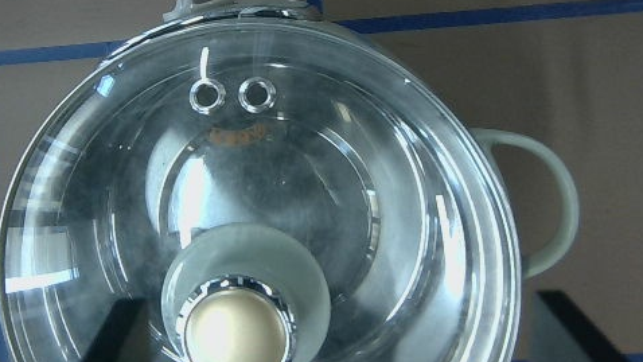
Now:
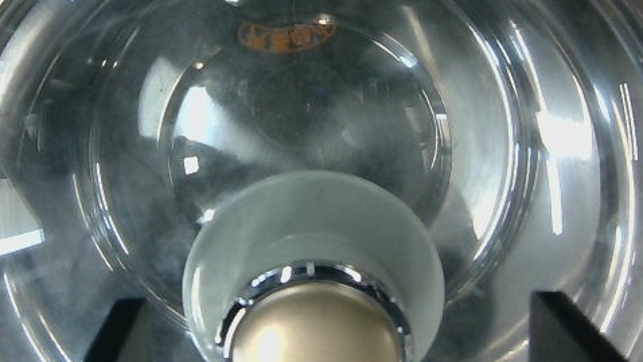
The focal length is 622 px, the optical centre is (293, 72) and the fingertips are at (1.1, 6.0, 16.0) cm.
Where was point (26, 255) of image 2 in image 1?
[61, 287]
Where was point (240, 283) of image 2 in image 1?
[196, 286]
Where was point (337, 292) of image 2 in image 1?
[255, 297]
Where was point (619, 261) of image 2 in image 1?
[475, 305]
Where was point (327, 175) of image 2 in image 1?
[257, 227]
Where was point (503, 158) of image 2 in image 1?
[418, 227]
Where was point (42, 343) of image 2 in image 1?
[70, 356]
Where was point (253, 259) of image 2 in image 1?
[206, 273]
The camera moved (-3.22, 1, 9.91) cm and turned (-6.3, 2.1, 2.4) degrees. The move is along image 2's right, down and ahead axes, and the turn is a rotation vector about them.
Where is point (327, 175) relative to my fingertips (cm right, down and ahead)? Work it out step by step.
In image 1: (257, 227)
Lens distortion: small
Without the rotation = (257, 227) rotated by (6.3, -2.1, -2.4) degrees = (240, 158)
Disparity in x = 240 - 327 = -87 px
Pixels from centre = 240 - 293 = -53 px
Depth = (focal length × move right - pixels from centre × move ahead) / disparity = (622 × (-3.22) - (-53) × 9.91) / (-87) = (-2002.84 - (-525.23)) / (-87) = -1477.61 / (-87) = 17.0 cm
Right of the camera = (x - centre x) × depth / focal length = (327 - 293) × 17.0 / 622 = 0.9 cm
Down from the camera = (y - centre y) × depth / focal length = (175 - 72) × 17.0 / 622 = 2.8 cm
Offset = (right, down, depth) - fingertips = (0.9, 2.8, 17.0) - (1.1, 6.0, 16.0) = (-0.2, -3.2, 1.0) cm
Between the fingers? no
